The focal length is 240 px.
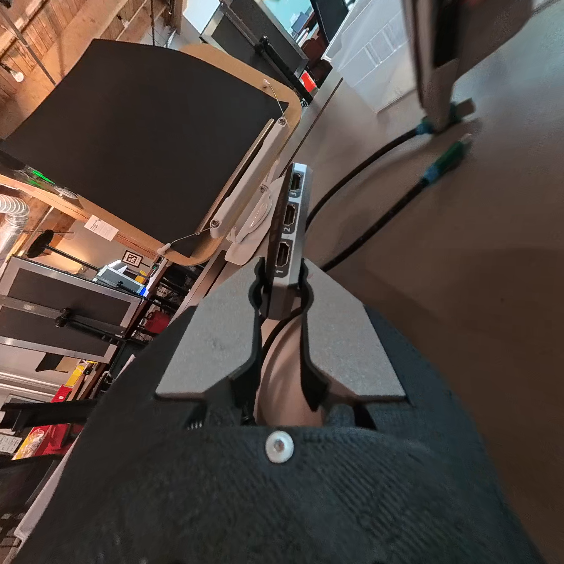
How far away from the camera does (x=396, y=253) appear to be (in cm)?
18.7

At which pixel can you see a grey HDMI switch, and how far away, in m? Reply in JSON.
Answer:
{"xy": [300, 213], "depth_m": 0.135}

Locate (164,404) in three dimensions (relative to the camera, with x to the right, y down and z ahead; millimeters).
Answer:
(-31, 32, 62)

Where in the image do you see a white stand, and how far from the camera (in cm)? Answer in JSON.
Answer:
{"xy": [253, 226], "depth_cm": 49.2}

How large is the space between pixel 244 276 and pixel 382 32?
327 millimetres

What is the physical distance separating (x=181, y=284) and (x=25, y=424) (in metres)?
1.856

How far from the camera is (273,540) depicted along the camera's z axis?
0.127 ft

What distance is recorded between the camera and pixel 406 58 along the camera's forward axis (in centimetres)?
26.7

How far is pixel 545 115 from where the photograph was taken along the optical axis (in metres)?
0.152

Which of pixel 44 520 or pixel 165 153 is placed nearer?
pixel 44 520

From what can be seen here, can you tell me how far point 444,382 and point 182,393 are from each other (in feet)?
0.237

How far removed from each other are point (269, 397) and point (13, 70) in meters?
5.279

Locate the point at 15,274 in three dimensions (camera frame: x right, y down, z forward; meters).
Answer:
(-0.682, -0.020, 0.604)

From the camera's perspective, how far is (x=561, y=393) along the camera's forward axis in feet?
0.300

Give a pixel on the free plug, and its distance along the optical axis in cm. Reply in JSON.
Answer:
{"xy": [448, 158], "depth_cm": 18.2}

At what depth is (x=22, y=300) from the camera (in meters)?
0.624

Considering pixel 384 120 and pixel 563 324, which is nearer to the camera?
pixel 563 324

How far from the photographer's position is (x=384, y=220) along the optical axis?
208 mm

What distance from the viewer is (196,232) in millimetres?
343
